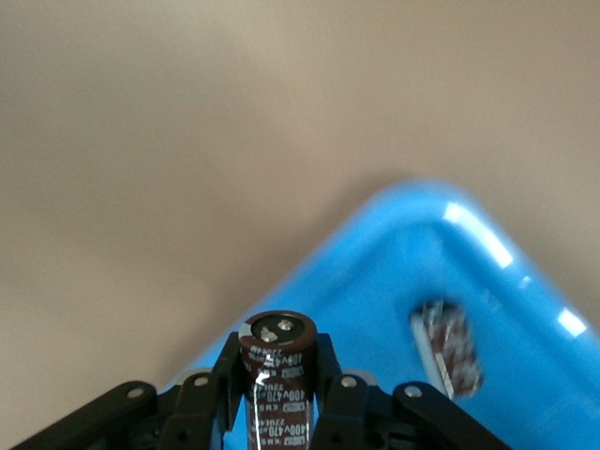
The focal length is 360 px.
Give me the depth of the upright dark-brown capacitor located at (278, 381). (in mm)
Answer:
127 millimetres
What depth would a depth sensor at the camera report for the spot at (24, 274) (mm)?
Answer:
240 millimetres
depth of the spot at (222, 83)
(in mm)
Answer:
203 millimetres
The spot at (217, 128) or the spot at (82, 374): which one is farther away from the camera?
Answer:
The spot at (82, 374)
